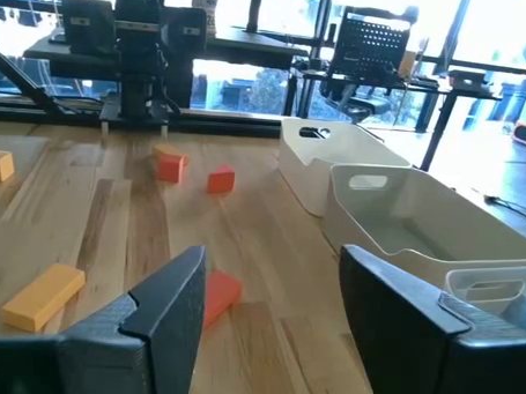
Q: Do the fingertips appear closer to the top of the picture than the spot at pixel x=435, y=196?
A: No.
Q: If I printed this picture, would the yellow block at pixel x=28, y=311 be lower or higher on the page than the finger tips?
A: Lower.
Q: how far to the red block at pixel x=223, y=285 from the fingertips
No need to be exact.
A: 0.23 meters.
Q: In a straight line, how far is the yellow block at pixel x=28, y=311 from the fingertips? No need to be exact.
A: 0.25 meters.
